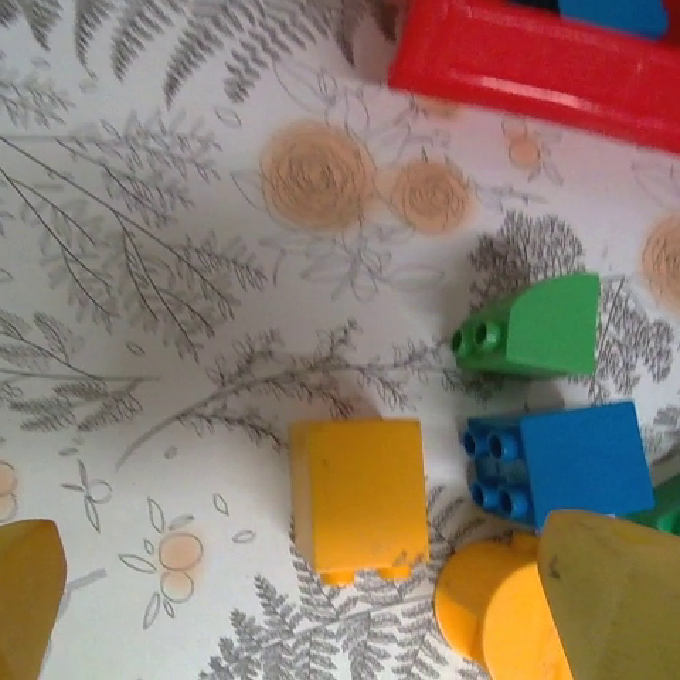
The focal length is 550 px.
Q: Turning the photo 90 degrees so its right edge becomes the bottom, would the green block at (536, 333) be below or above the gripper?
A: below
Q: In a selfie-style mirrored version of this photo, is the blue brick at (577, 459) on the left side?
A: yes
